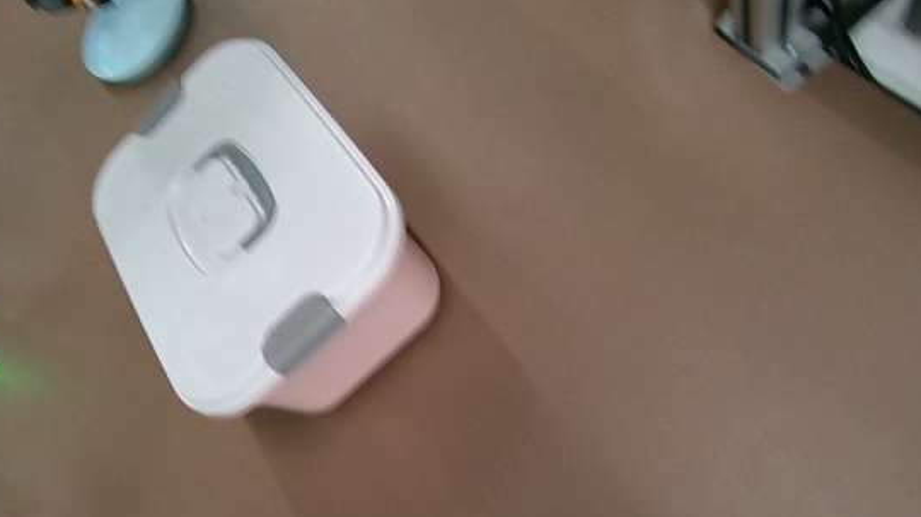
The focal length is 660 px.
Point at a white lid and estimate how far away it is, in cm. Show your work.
Location: (253, 229)
Opposite edges: (138, 314), (340, 128)
Size in pixels = √((340 - 138)² + (314 - 128)²) = 275 px
Physical size ≈ 23.4 cm
Depth = focal length × physical size / size in pixels = 660 × 23.4 / 275 = 56.2 cm
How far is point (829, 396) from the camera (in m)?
0.48
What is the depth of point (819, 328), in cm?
49.2
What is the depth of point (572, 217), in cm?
60.0
